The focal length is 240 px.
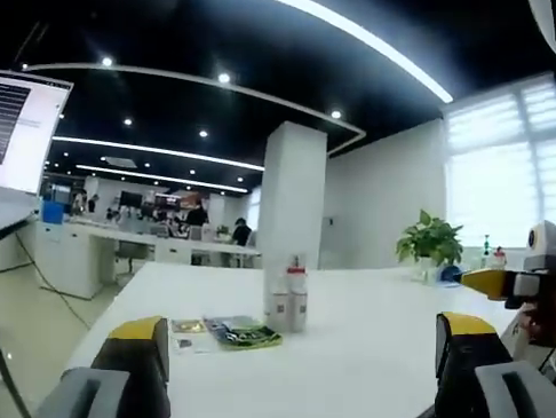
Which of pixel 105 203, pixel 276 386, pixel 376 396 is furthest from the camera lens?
pixel 105 203

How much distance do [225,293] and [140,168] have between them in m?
5.905

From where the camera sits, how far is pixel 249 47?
210.9 cm

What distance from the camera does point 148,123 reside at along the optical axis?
146.93 inches

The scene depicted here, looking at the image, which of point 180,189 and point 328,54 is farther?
point 180,189

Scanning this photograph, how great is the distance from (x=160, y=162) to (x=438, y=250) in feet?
18.830

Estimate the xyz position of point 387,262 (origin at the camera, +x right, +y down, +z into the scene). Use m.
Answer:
(1.380, 0.691, 2.815)

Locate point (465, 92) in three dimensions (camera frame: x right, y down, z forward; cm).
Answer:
(209.6, -134.7, 190.8)

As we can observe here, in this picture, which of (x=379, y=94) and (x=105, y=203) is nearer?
(x=379, y=94)

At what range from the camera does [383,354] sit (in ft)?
1.050

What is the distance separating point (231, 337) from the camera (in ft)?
1.241

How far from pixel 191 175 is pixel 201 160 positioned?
0.557 m

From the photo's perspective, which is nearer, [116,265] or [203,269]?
[203,269]

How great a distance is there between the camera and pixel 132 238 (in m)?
2.334

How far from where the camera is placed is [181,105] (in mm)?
3292

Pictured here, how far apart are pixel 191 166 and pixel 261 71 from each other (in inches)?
138.27

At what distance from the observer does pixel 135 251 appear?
2.799 meters

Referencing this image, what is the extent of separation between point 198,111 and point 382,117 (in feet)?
8.987

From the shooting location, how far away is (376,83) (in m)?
2.342

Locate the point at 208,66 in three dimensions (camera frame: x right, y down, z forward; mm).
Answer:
(-846, -1653, 2422)

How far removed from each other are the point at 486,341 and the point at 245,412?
233 mm

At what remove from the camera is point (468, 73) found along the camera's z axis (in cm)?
164.9

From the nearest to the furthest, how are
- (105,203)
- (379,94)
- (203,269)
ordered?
1. (203,269)
2. (379,94)
3. (105,203)
